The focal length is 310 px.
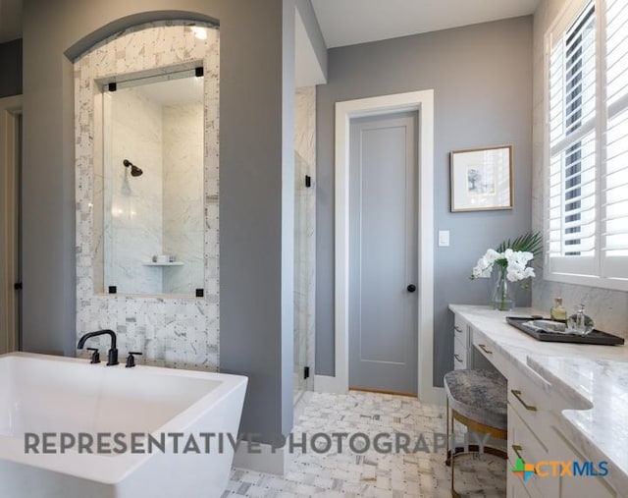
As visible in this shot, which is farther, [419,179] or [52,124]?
[419,179]

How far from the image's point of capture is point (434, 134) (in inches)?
94.1

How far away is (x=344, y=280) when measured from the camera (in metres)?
2.55

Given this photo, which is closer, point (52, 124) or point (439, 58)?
point (52, 124)

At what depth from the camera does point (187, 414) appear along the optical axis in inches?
43.6

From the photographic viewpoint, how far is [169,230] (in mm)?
2072

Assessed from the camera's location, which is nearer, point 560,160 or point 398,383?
point 560,160

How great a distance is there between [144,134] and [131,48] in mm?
522

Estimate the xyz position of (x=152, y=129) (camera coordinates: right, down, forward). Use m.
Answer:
(-1.15, -0.85, 2.18)

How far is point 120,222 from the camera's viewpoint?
2070 millimetres

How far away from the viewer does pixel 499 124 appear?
2.28m

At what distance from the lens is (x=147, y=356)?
178cm

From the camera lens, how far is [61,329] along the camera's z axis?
1.90 meters

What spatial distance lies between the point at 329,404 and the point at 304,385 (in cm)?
24

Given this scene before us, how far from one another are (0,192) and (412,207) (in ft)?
10.9

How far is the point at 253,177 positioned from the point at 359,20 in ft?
5.41

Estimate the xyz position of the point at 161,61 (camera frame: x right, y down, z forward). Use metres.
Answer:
(-0.90, -1.10, 1.79)

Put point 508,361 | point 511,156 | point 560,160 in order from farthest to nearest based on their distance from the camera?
point 511,156 > point 560,160 > point 508,361

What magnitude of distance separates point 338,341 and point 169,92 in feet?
7.22

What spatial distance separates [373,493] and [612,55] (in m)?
2.34

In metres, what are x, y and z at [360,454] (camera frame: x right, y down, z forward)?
(0.27, 1.19, 1.77)

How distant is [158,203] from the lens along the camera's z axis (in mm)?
2133

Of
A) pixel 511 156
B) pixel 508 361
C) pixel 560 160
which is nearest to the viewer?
pixel 508 361
